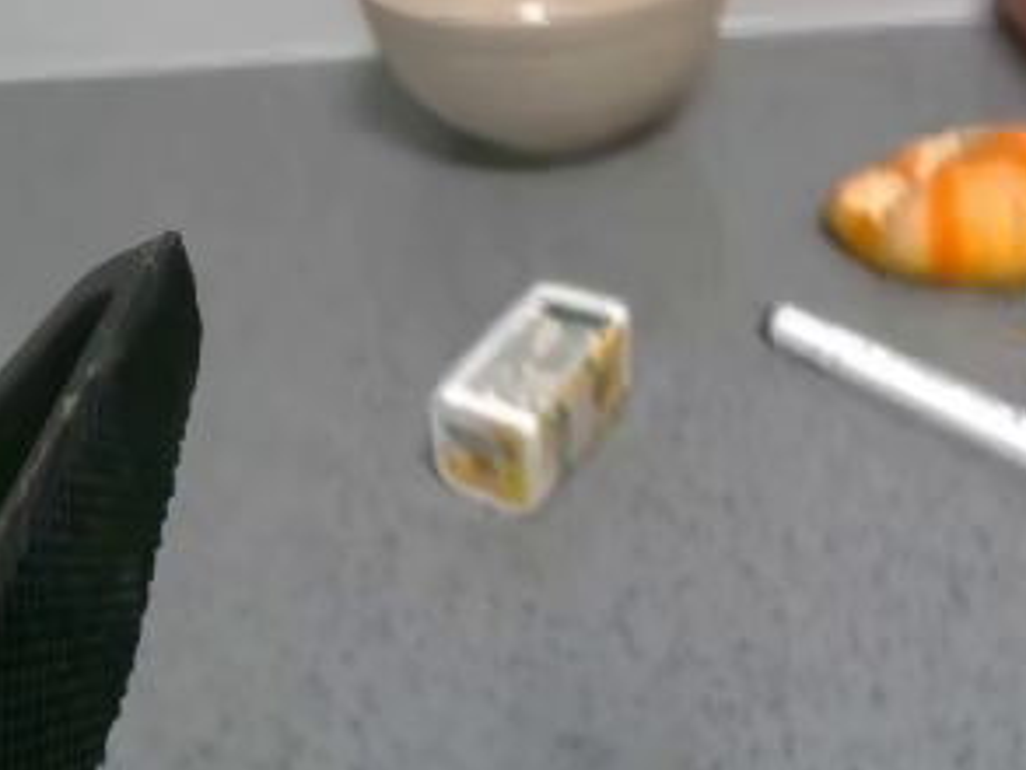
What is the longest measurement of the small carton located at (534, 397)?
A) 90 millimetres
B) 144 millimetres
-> A
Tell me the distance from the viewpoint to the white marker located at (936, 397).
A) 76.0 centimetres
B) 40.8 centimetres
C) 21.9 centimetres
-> B
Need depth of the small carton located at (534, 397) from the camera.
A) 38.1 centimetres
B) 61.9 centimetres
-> A
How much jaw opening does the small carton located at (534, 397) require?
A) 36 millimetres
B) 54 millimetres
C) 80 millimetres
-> B
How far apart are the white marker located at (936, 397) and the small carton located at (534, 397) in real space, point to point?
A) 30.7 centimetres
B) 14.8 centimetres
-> B
